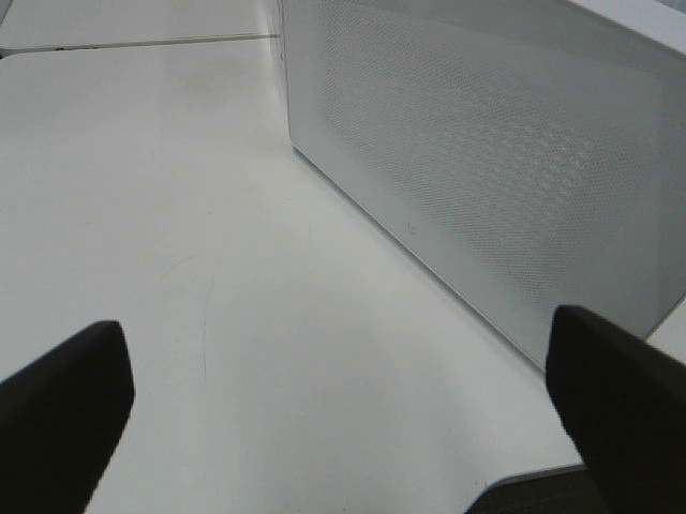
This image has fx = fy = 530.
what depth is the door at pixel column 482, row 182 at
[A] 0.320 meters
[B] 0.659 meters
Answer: [A] 0.320 meters
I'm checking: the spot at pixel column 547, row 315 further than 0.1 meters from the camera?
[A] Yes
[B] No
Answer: [A] Yes
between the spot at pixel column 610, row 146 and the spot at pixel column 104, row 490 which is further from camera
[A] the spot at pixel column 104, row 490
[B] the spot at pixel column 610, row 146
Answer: [A] the spot at pixel column 104, row 490
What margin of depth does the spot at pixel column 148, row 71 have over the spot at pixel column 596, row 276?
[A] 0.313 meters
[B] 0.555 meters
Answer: [A] 0.313 meters
